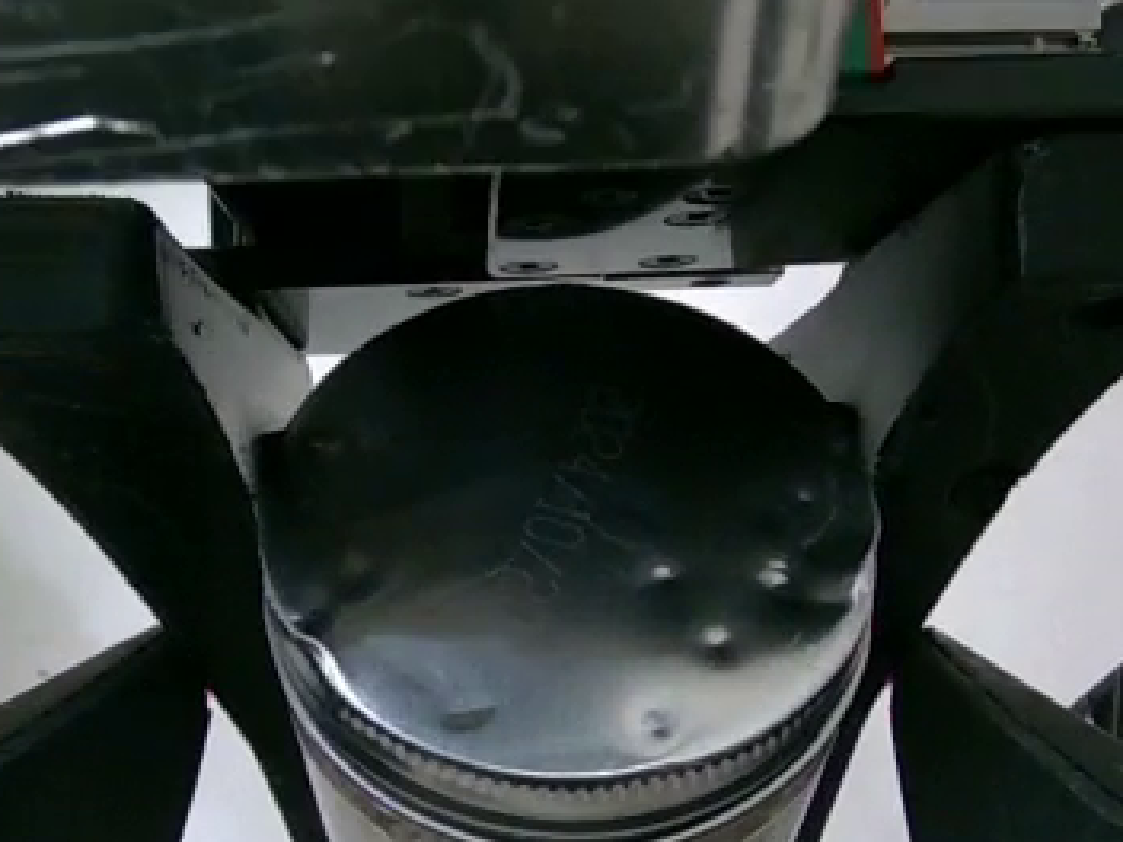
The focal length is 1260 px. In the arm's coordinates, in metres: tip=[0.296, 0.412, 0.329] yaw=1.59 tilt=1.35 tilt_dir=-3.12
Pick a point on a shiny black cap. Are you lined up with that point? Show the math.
Shiny black cap: pixel (559, 664)
Spot straight below the gripper: (543, 655)
Offset right in the image ≈ 0.004 m
Offset up in the image ≈ -0.015 m
Image right, in the arm's axes = (cos(yaw), sin(yaw)) = (cos(1.59), sin(1.59)) = (-0.019, 1.000)
Image up, in the arm's axes = (-sin(yaw), cos(yaw)) = (-1.000, -0.019)
Move = offset right × image right + offset up × image up = 0.004 × (-0.019, 1.000) + (-0.015) × (-1.000, -0.019) = (0.015, 0.004) m
New position = tip + move = (0.296, 0.412) + (0.015, 0.004) = (0.311, 0.416) m
Distance to move = √(0.015² + 0.004²) = 0.016 m
Lined up (within 0.02 m)? 0.016 < 0.02, so yes
